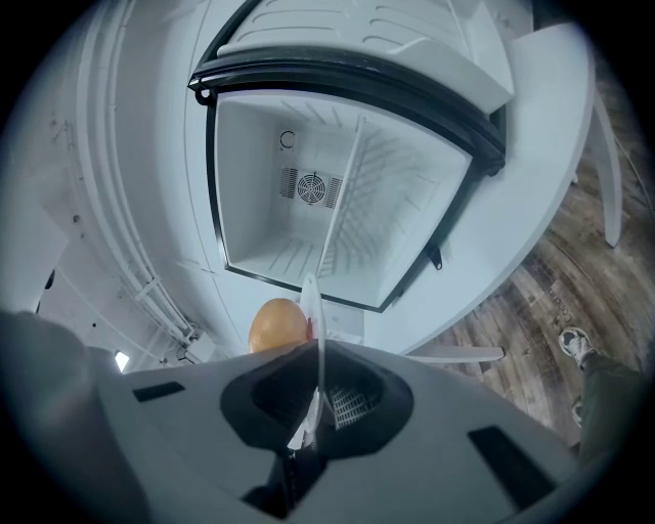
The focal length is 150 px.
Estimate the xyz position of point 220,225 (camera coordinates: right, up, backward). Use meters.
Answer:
(-0.229, 0.088, -0.299)

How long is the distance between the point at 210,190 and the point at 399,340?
52.5 cm

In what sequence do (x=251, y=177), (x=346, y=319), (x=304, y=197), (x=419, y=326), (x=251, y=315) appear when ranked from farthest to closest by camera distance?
1. (x=251, y=315)
2. (x=346, y=319)
3. (x=304, y=197)
4. (x=251, y=177)
5. (x=419, y=326)

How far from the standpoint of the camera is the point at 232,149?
232 millimetres

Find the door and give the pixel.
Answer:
(409, 51)

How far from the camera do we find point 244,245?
39.6 cm

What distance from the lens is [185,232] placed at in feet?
3.90

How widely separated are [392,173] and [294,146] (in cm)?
27.4

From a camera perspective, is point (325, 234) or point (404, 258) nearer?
point (404, 258)

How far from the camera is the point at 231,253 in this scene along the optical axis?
35.9 centimetres

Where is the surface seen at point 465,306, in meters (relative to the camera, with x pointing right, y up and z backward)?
(0.215, -0.063, -0.183)

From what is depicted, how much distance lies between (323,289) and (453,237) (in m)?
0.31

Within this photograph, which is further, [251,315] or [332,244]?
[251,315]

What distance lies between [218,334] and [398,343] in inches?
143.36

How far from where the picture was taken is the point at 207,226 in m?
1.12

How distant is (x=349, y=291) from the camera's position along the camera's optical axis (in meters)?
0.40

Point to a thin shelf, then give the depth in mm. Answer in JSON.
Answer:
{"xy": [342, 195], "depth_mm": 273}

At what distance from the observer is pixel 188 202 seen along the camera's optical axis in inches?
38.79

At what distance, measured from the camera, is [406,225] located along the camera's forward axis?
331mm
